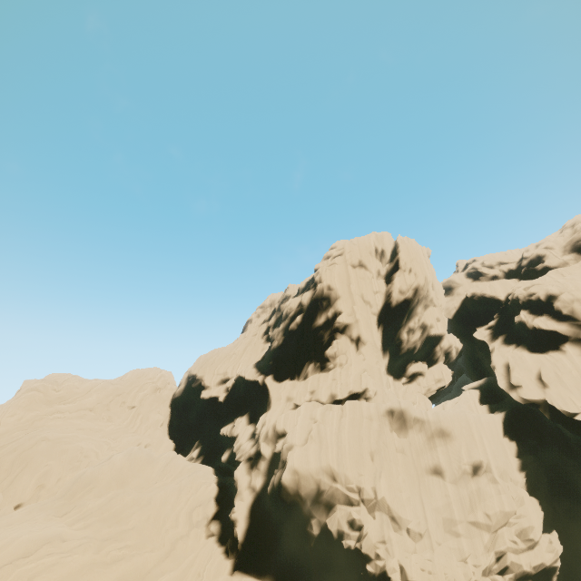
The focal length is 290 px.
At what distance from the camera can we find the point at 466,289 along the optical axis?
47.8 m

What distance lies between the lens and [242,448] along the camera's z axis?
1105 inches

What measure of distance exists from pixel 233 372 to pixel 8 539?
24.8m

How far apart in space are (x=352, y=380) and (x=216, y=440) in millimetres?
22063

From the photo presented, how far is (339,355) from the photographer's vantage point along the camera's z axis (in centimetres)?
2969

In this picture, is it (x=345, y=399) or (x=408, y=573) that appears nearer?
(x=408, y=573)

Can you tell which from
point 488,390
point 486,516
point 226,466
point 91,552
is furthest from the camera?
point 226,466

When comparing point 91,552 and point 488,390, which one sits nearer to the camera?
point 91,552

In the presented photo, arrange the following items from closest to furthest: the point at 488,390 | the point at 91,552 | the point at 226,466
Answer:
the point at 91,552 < the point at 488,390 < the point at 226,466

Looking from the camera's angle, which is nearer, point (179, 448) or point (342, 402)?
point (342, 402)

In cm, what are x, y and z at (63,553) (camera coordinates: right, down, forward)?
(-1567, 1811, 2002)

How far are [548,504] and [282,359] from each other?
24.2 m

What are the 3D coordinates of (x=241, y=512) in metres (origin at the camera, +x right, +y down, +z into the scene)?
(-4.04, 18.11, 23.70)

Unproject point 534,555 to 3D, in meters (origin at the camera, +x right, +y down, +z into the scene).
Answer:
(15.40, 16.72, 18.36)

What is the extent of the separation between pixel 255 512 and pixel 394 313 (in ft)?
78.0

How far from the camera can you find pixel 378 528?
62.5ft

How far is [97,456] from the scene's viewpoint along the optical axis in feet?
112

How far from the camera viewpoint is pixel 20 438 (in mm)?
31250

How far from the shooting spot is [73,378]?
144 ft

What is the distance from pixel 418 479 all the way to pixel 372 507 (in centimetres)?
469

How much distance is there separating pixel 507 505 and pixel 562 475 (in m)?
4.99

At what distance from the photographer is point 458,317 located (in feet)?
147

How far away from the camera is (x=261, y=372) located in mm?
34844
